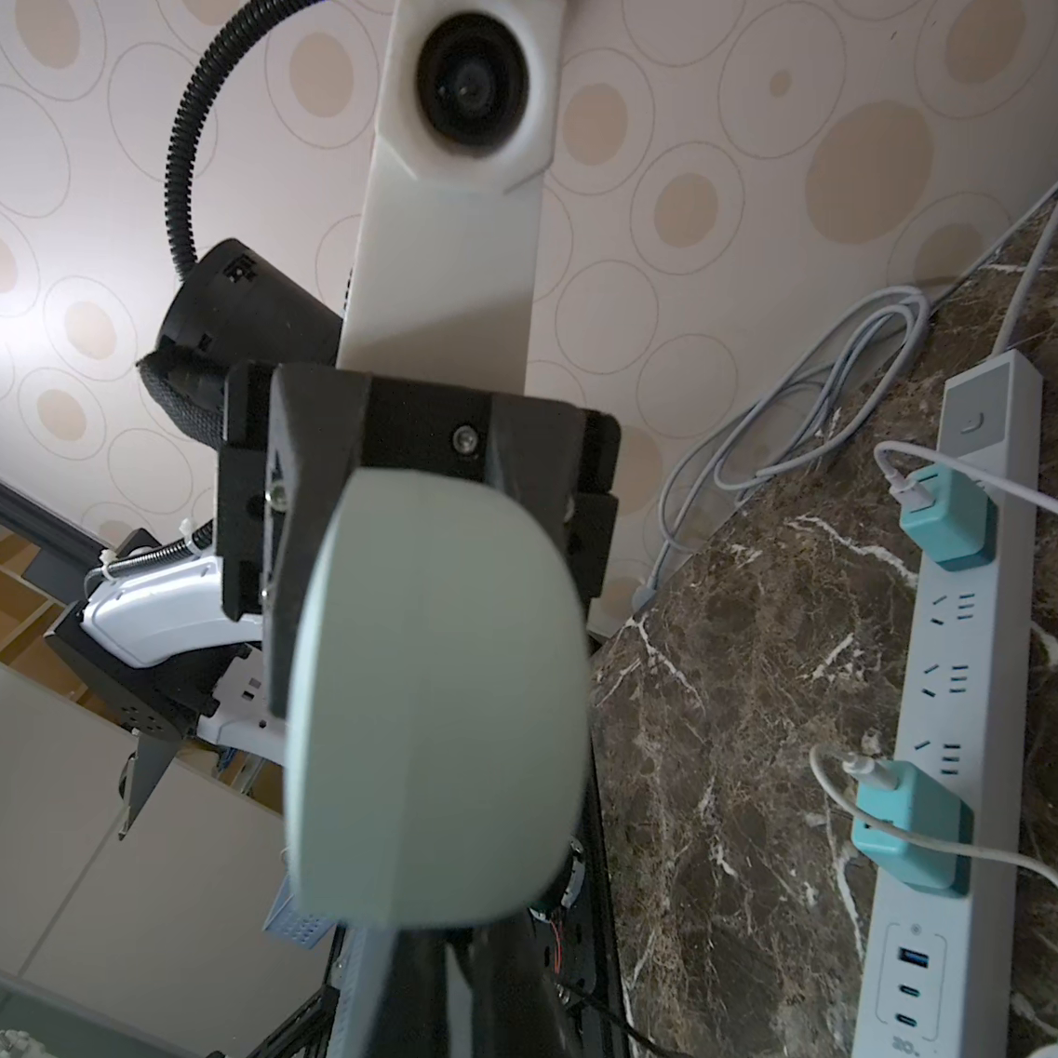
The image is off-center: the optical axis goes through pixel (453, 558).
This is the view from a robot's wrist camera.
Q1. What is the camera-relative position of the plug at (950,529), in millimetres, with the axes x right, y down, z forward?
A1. 264, -13, 336

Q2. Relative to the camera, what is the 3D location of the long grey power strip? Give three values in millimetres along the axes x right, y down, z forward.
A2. 198, 183, 262

